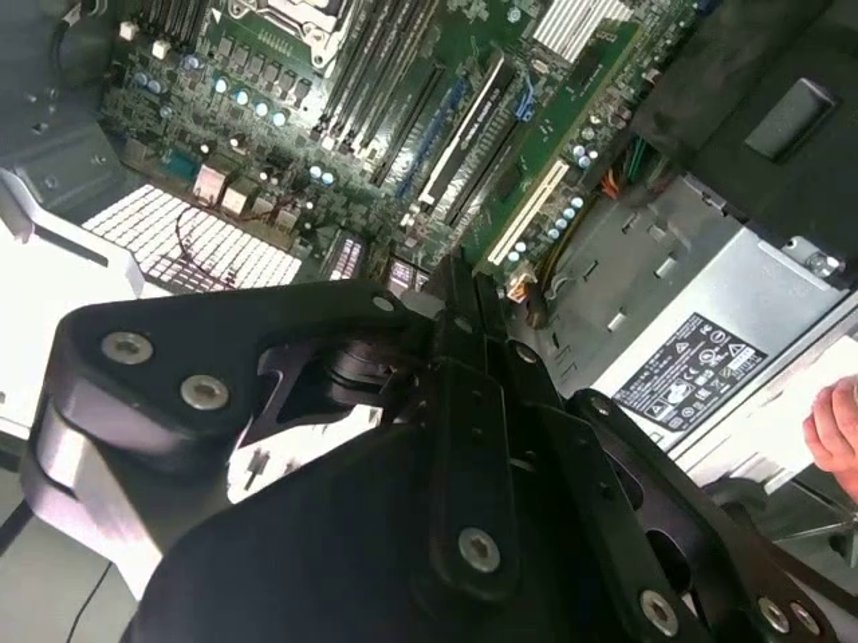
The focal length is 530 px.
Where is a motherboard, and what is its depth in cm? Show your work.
Position in the image: (397, 133)
Opposite edges: (124, 146), (633, 146)
Apparent span = 633 - 124 = 509 px
Real span ≈ 33.1 cm
Distance from the camera = focal length * real span / apparent span = 530 * 33.1 / 509 = 34.5 cm
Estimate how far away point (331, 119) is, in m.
0.356
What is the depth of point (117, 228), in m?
0.296
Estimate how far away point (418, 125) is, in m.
0.356
